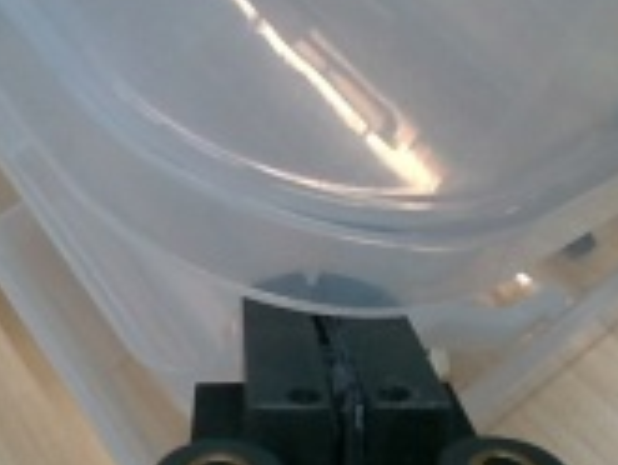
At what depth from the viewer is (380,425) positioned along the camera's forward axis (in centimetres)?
7.9

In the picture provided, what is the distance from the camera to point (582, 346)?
0.27m

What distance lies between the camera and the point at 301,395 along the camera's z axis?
0.271 feet

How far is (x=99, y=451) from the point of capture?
0.844 ft

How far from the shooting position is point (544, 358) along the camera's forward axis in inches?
9.90

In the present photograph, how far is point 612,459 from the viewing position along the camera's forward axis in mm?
248
